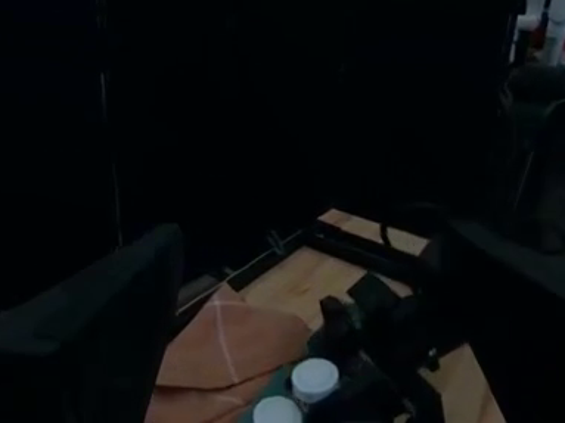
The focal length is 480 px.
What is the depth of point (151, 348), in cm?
8.6
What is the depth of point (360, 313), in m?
0.478
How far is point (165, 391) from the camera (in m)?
0.564
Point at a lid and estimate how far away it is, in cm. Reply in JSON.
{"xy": [317, 372], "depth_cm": 46.2}
